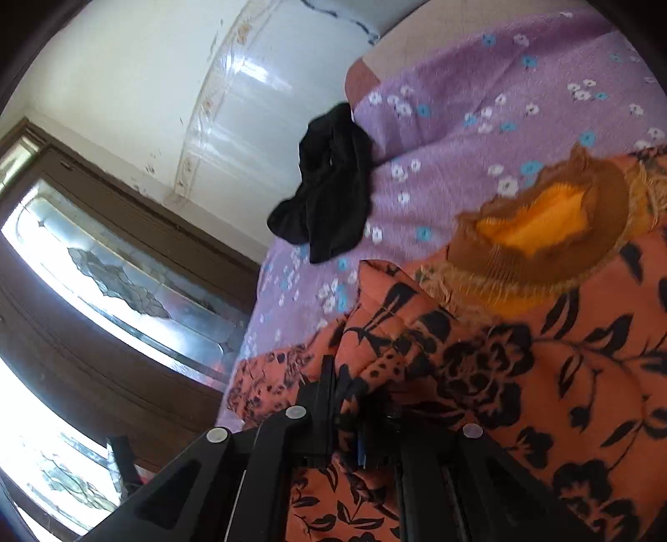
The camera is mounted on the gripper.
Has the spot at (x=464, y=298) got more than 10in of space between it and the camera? no
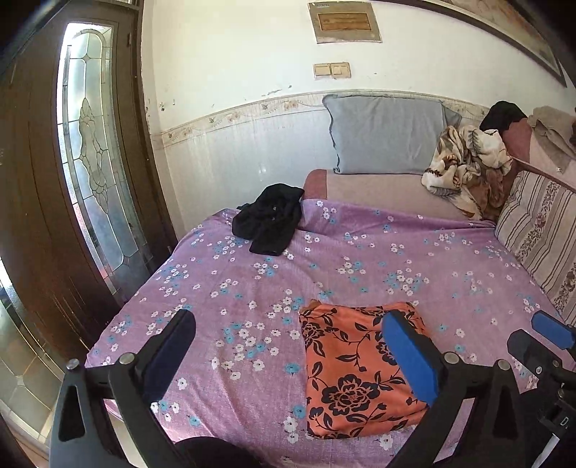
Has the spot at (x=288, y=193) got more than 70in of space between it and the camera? no
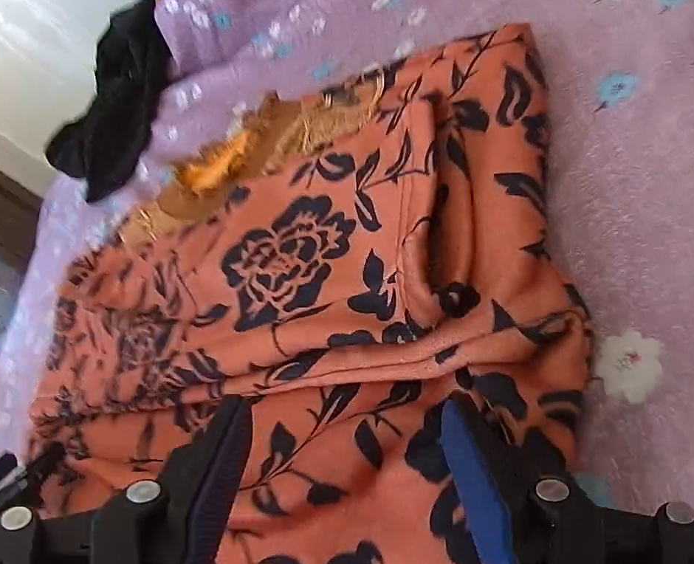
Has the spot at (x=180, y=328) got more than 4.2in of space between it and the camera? yes
